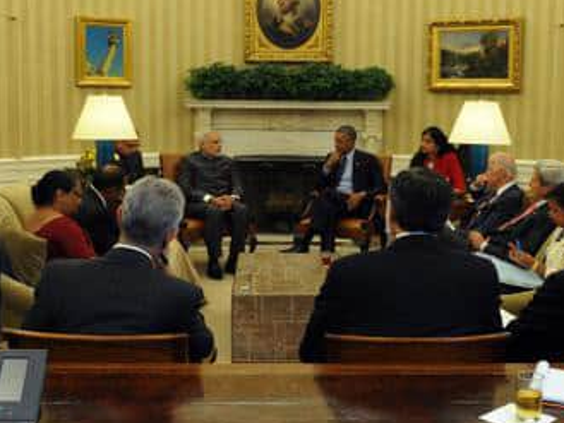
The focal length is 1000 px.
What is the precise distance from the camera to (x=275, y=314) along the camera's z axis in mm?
5531

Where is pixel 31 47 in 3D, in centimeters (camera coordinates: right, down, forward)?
(-260, -172, 1070)

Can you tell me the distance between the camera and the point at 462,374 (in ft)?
8.93

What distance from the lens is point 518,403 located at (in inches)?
91.3

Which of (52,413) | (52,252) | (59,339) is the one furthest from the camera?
(52,252)

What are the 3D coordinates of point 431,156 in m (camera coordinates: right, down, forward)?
(1.41, -0.52, 9.41)

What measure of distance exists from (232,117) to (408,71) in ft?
6.62

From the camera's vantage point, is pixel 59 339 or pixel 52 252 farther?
pixel 52 252

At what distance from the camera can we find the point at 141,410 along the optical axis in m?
2.41

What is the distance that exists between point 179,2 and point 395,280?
840 cm

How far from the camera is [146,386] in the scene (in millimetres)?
2616

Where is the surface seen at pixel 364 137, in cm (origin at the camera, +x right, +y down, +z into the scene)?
(90, -81, 1092)

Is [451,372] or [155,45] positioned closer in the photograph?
[451,372]

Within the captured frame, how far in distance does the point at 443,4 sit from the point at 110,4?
3613mm

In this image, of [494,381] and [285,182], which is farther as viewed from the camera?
[285,182]

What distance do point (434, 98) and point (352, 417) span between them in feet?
29.3

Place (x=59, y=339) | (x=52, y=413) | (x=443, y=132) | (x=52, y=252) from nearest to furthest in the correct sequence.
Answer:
(x=52, y=413) → (x=59, y=339) → (x=52, y=252) → (x=443, y=132)

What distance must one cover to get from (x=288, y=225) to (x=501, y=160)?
174 inches

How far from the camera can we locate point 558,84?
33.8 ft

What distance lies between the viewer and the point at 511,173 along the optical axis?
22.6 ft

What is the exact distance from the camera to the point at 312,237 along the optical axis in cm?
989

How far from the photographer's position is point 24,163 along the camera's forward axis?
419 inches

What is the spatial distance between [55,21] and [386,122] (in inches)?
146
